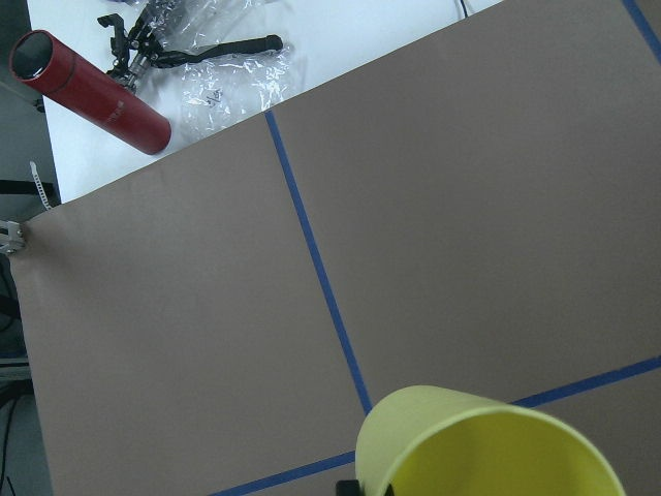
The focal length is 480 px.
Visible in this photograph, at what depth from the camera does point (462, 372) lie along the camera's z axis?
469mm

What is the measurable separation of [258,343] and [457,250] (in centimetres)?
23.5

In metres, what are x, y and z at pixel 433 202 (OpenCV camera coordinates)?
(0.108, -0.051, 0.506)

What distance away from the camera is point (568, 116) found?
0.484m

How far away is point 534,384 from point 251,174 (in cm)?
37.7

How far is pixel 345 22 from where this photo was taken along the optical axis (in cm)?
67.9

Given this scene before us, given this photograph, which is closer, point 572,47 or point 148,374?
point 572,47

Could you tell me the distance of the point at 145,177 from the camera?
0.607m

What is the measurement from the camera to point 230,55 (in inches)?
28.07

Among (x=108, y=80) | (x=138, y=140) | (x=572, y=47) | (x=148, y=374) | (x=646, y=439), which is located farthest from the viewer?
(x=138, y=140)

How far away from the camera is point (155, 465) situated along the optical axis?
0.537m

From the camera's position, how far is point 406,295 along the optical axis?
0.496 meters

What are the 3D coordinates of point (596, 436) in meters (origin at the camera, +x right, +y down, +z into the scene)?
(0.239, 0.167, 0.430)

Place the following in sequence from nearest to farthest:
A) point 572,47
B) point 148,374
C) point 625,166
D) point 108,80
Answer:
point 625,166, point 572,47, point 148,374, point 108,80

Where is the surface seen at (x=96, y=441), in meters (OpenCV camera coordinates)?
(-0.275, 0.224, 0.562)

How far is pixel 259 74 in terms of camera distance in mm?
697

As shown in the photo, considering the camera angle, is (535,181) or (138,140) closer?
(535,181)

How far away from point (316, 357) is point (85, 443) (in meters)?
0.303

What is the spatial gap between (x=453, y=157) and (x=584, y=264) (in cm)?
16.5

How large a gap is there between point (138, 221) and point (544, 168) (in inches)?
18.53

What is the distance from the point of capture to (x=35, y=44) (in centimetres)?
54.1

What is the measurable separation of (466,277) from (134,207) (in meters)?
0.409
